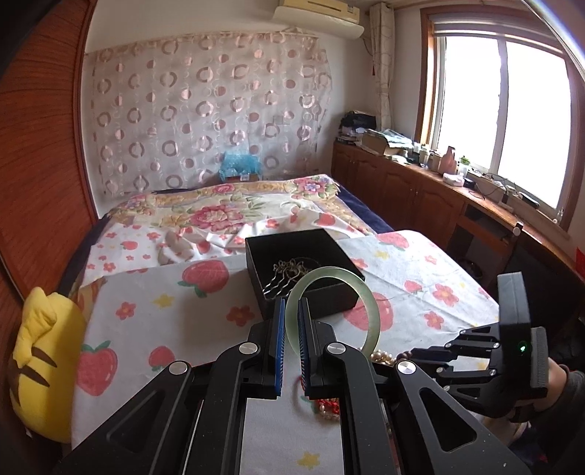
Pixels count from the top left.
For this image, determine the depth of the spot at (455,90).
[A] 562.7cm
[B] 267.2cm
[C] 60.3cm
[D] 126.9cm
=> D
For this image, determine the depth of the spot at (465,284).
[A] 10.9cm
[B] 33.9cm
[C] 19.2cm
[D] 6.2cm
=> B
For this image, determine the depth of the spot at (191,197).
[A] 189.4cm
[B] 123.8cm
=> B
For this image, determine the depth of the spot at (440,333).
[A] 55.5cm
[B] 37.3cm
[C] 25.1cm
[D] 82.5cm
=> C
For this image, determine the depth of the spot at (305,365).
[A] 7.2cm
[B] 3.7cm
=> A
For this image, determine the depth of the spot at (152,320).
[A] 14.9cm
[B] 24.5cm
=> B
